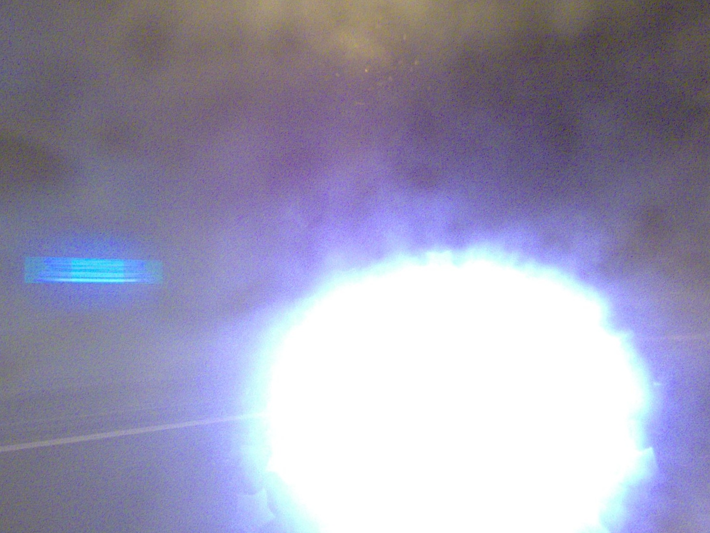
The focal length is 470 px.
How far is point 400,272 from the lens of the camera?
797 centimetres

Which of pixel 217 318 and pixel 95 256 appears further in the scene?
pixel 217 318

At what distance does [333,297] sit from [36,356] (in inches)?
148

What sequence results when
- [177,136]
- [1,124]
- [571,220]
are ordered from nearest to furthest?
1. [1,124]
2. [177,136]
3. [571,220]

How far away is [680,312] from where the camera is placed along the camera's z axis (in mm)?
4881

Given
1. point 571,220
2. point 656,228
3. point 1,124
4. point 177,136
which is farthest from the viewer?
point 656,228

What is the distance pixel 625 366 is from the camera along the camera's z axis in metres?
3.96

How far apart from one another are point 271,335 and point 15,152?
3611 mm

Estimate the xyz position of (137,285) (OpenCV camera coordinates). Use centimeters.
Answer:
(-272, 23, 607)

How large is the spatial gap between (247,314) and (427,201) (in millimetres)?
3606

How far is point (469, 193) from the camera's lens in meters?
8.59

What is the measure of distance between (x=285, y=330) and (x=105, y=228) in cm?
261

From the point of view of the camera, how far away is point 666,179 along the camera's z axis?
1126 cm

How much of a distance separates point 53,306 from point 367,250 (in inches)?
167

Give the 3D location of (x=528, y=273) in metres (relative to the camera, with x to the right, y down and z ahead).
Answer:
(3.50, 0.14, 9.37)

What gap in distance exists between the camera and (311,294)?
7.10 m

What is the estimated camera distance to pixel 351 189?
7.49 m

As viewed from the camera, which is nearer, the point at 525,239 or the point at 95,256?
the point at 95,256

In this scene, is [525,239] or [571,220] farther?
[571,220]

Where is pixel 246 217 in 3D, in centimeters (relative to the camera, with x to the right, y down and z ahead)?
(-150, -65, 669)

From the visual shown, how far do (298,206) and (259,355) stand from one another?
2.16 meters

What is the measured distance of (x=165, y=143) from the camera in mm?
6205

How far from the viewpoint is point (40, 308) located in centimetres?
557
